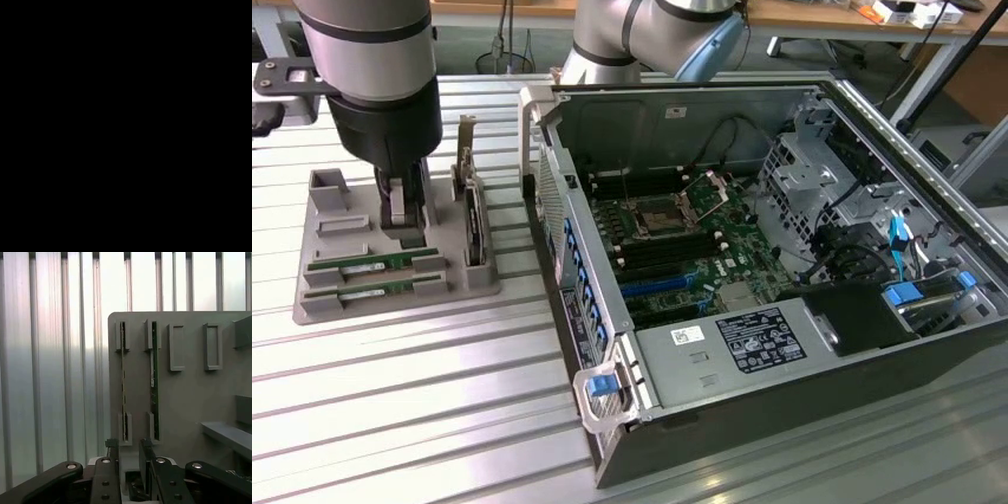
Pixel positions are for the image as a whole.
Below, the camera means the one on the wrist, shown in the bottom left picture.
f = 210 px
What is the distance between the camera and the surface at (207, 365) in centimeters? 25.6
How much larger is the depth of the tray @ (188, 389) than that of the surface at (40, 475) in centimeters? 17.4
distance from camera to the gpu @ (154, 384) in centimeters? 24.4
